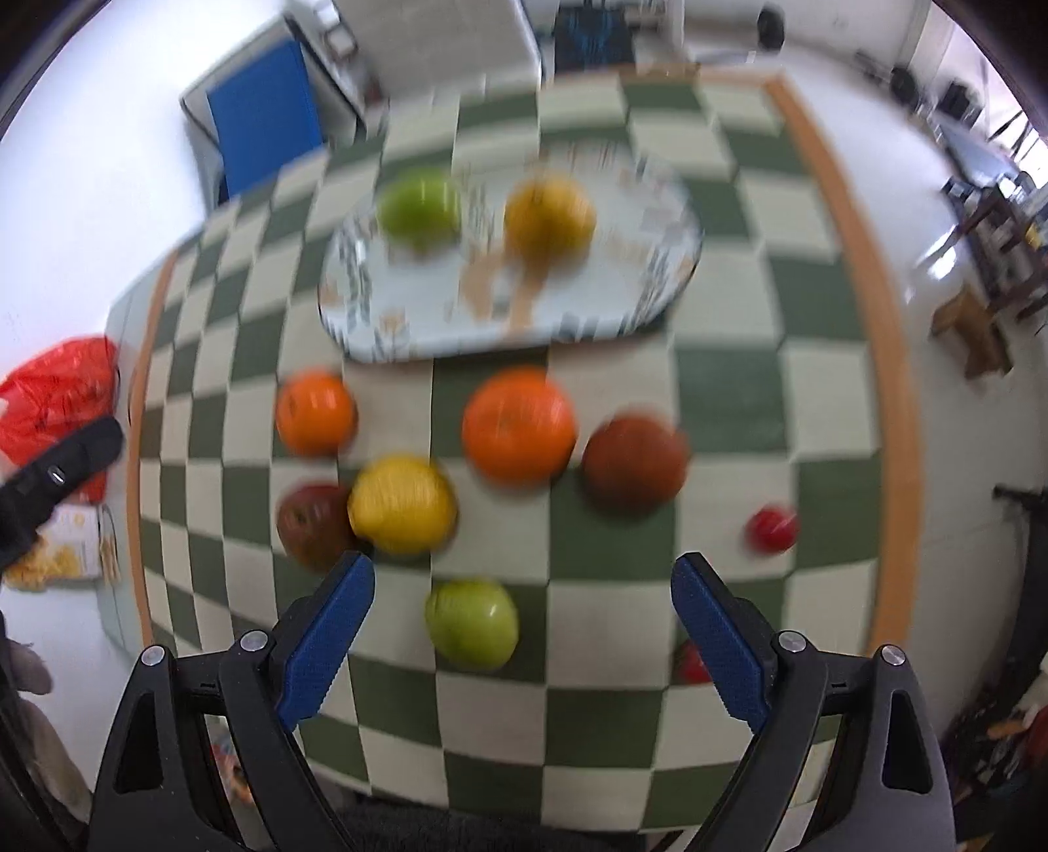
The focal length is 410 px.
I'm trying to figure out the layout here. Is the red apple at (x=312, y=523) on the left or the right of the floral oval plate at (x=590, y=314) in the photo?
=> Left
From the camera's view, to reach the brown fruit at (x=633, y=462), which way must the green apple at (x=419, y=207) travel horizontally?
=> Right
Which way across the photo must the floral oval plate at (x=590, y=314) be dragged so that it reaches the lemon? Answer right or left.
=> Left
If the green apple at (x=419, y=207) marks the destination, how far should the yellow orange at (x=549, y=212) travel left/right, up/down and forward/back as the camera sees it?
=> 3.3 inches to the left; 1.0 inches up; 1.0 inches forward
Is the brown fruit at (x=633, y=462) narrow enough for the fingers, given they open to 1.3 inches? Yes or no?
=> No
